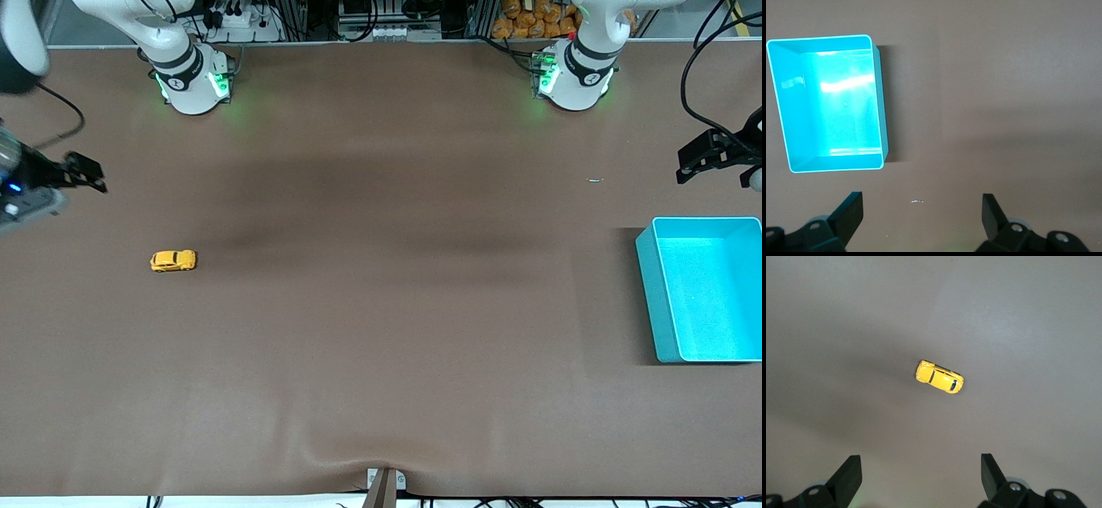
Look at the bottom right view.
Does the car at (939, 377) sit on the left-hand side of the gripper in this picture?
no
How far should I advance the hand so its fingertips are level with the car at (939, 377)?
about 26.5 centimeters
